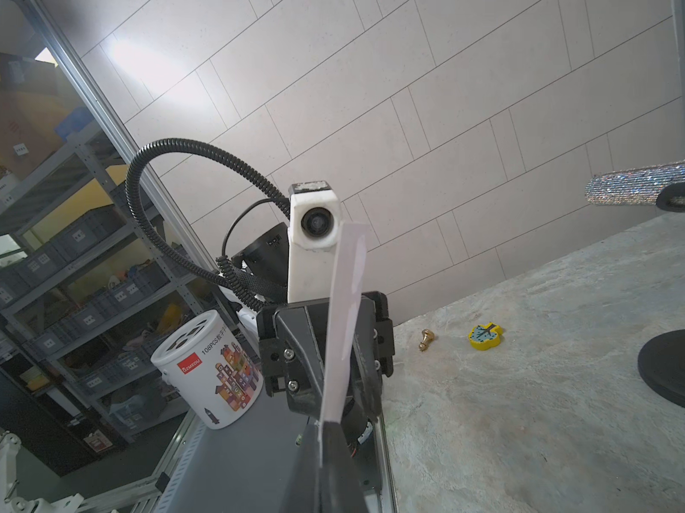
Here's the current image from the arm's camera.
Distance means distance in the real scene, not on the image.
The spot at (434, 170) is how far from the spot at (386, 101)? 171 millimeters
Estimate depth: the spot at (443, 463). 394 millimeters
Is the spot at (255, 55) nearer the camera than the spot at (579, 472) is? no
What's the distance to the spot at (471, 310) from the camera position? 626 millimeters
